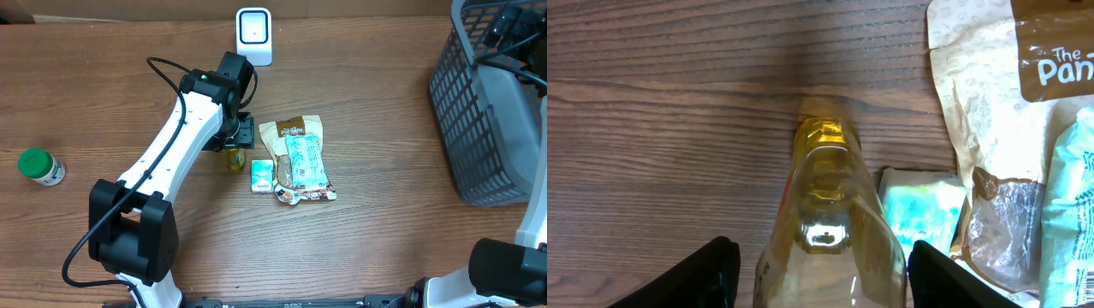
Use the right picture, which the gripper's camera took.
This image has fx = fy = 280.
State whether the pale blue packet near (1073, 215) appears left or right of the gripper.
right

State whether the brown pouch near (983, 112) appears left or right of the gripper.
right

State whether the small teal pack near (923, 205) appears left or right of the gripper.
right

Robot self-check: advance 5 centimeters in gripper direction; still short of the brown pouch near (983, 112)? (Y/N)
Y

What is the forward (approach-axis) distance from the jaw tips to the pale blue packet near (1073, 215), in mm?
around 49 millimeters

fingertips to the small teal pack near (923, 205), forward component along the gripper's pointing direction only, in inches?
around 2.8 inches

